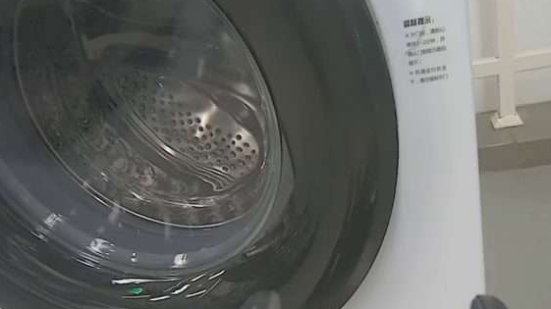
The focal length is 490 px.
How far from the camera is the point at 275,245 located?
0.42 meters

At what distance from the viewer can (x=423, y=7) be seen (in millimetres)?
338

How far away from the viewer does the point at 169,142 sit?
1.610ft

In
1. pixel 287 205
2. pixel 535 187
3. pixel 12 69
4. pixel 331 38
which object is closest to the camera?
pixel 331 38

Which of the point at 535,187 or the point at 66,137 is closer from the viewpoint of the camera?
the point at 66,137

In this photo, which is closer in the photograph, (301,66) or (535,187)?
(301,66)

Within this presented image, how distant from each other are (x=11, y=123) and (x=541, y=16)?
106.1 cm

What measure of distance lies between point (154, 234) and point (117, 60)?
17.0 cm

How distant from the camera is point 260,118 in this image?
0.43 m

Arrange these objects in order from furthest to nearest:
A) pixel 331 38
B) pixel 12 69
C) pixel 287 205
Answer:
1. pixel 12 69
2. pixel 287 205
3. pixel 331 38

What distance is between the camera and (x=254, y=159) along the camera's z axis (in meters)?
0.46

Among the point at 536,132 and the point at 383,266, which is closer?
the point at 383,266

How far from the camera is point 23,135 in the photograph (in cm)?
49.8

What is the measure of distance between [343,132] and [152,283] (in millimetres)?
257

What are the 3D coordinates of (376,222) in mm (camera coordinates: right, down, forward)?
(77, 52, 362)

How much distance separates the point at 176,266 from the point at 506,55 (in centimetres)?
92.1

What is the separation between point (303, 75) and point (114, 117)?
0.765 feet

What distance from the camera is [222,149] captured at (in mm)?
473

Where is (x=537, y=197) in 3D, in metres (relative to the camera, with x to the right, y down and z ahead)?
(0.569, 0.089, 0.976)

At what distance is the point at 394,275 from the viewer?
0.43 metres

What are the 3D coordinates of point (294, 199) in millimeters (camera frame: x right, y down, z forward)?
(15, 38, 396)

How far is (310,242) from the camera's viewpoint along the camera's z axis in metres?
0.40

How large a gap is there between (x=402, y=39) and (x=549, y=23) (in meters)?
0.92
